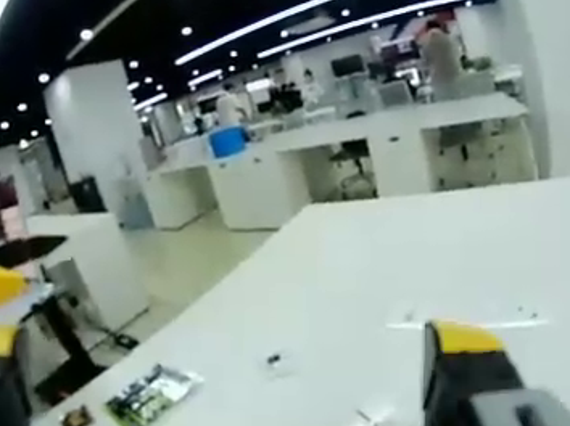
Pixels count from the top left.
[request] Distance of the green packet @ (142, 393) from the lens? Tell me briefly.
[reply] About 0.49 meters from the camera.
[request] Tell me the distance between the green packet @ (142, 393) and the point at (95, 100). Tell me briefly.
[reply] Around 4.68 meters, point to point.
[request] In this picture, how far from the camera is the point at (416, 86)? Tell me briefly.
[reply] The camera is 4.02 meters from the point at (416, 86).
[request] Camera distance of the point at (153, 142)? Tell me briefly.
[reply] Approximately 3.77 meters.
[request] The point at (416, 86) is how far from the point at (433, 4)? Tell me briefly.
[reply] Roughly 2.01 meters.
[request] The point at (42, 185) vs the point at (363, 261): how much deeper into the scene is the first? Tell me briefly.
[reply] The point at (42, 185) is farther by 3.59 meters.
